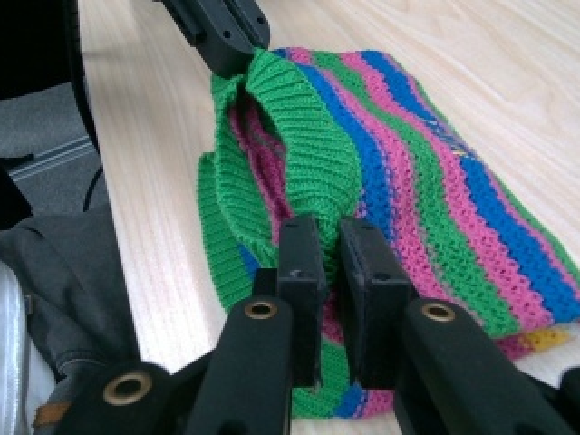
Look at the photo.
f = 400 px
The scene depth at the spot at pixel column 370, row 231 is 90 mm.
The segment joining the spot at pixel column 486, row 145 and the spot at pixel column 521, row 156 has a length of 17 mm.
The vector from the spot at pixel column 370, row 231 to the spot at pixel column 497, row 287 has a length of 45 mm.
The z-distance from the camera to the spot at pixel column 35, row 113 is 1363 mm.
Relative to the camera, the spot at pixel column 461, row 60 sits at a depth of 247 mm.
The 3D distance between the spot at pixel column 461, row 60 and the spot at pixel column 372, row 263 comes to 222 mm.
The spot at pixel column 372, row 263 has a depth from the camera of 76 mm.
The distance from the camera to the spot at pixel column 497, row 287 comes out to 108 mm.
